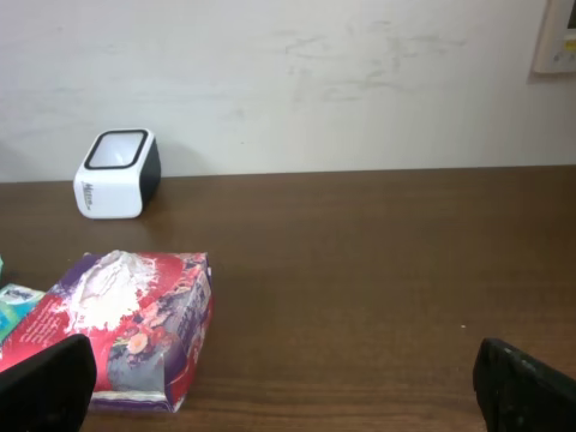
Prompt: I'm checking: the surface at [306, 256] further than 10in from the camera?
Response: yep

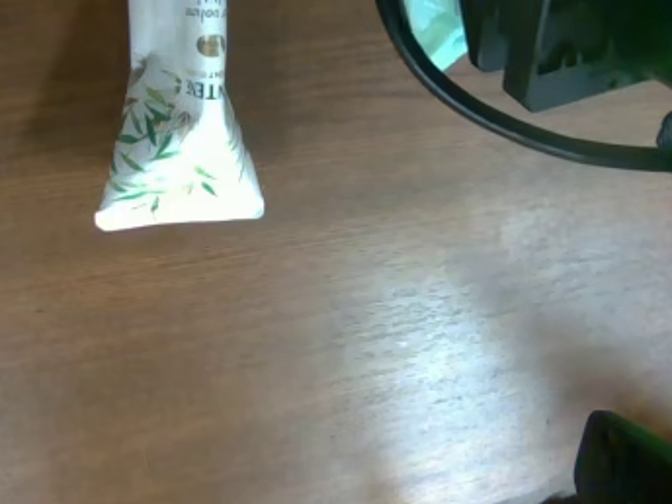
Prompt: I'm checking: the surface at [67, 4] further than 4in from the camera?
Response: yep

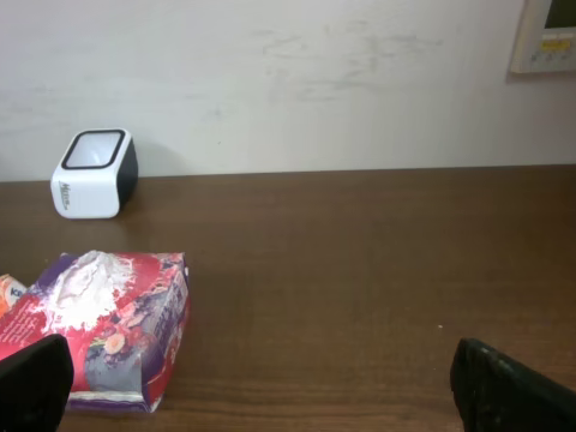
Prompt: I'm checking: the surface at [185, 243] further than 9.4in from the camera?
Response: yep

